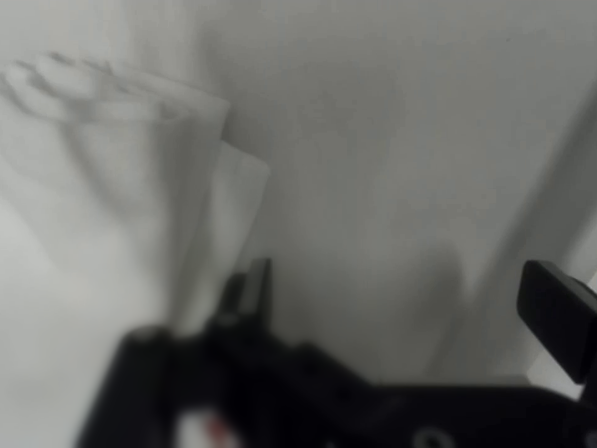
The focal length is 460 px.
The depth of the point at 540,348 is 19.0 cm.
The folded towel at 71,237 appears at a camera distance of 17.2 cm.
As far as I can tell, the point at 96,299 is 17.8 cm from the camera.
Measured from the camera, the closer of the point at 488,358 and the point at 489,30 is the point at 489,30.
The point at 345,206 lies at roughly 19.3 cm from the camera.
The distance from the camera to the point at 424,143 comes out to 18.2 cm.
